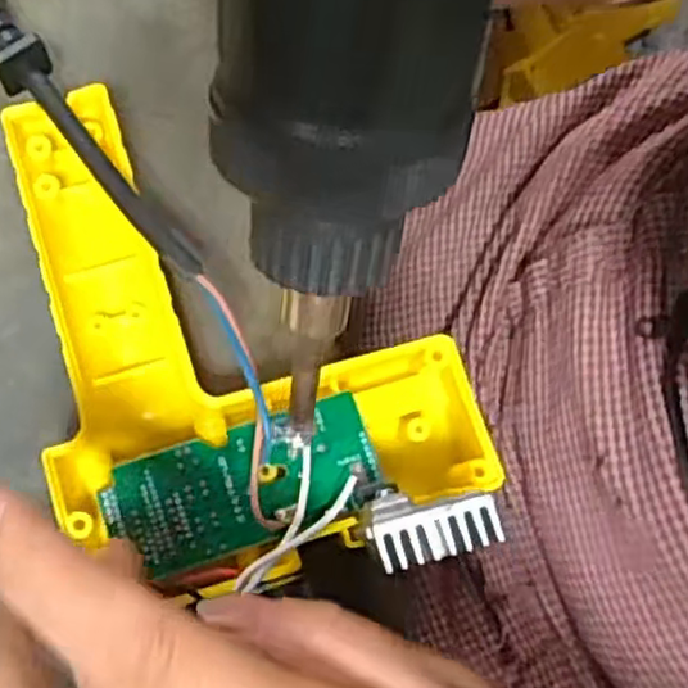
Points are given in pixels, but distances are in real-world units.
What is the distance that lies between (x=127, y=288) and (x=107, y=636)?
128mm

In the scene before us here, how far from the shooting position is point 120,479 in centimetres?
24.1

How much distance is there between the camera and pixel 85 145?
0.248m

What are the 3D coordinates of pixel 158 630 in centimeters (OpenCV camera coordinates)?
(-3.2, 4.9, 14.7)

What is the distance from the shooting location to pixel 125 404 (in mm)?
247

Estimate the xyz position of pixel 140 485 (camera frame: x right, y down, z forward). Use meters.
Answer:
(-0.057, 0.040, 0.241)

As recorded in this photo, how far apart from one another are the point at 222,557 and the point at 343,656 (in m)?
0.071

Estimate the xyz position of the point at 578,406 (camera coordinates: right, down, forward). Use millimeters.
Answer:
(95, 26, 391)

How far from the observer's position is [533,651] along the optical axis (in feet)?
1.363

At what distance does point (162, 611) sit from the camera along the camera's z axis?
15.1cm

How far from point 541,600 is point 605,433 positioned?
96 mm

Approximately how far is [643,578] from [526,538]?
0.071 metres

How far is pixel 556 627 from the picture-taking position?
42.5 centimetres

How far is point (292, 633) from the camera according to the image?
17.8 cm

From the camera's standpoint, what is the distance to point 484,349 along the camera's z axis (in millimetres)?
443

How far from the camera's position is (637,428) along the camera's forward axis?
1.228 feet
